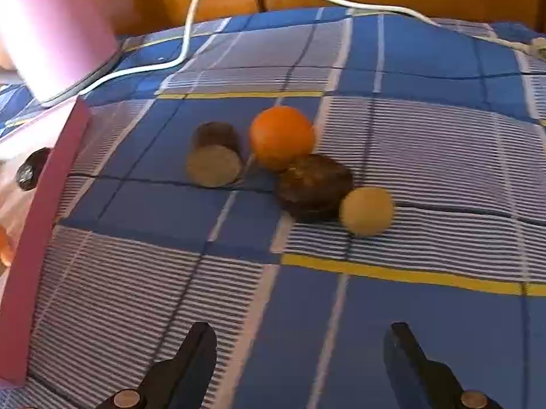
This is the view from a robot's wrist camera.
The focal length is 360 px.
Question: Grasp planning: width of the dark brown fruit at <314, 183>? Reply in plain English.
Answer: 1.4 in or so.

